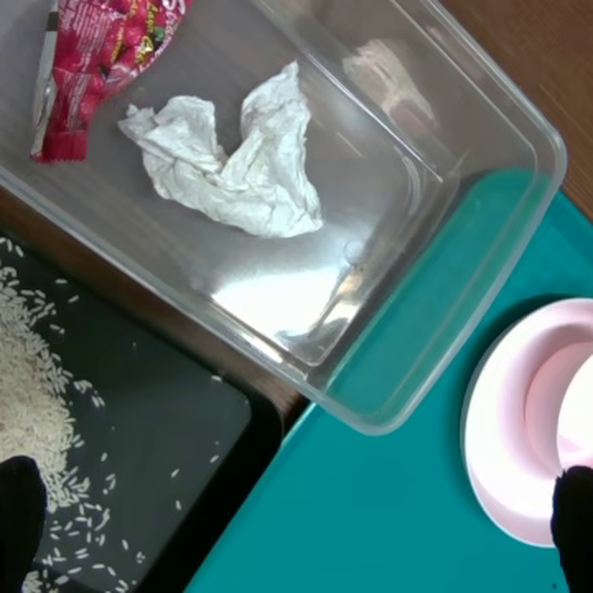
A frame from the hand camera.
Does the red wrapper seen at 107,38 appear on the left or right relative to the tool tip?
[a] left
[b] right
a

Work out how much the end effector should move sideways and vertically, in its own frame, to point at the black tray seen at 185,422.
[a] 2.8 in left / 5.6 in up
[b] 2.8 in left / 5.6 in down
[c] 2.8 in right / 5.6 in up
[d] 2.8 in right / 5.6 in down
b

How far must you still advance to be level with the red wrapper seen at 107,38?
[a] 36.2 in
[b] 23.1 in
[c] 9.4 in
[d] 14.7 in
c

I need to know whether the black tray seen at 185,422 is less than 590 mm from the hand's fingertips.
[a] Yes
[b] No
a

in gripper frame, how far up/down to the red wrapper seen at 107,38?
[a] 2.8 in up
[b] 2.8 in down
a

